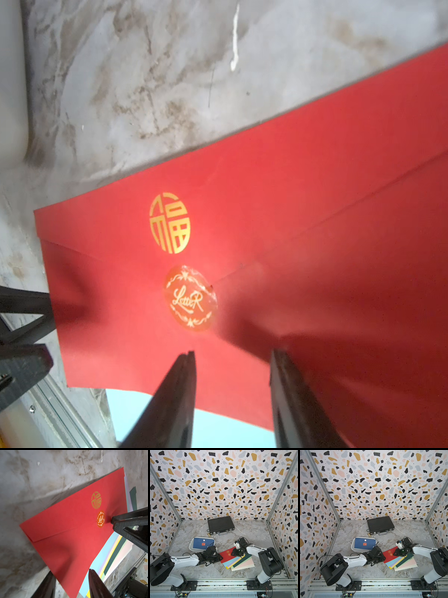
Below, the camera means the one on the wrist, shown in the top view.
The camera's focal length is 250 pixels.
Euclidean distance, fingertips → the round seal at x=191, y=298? Around 3.2 centimetres.
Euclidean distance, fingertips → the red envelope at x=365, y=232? Around 6.5 centimetres.
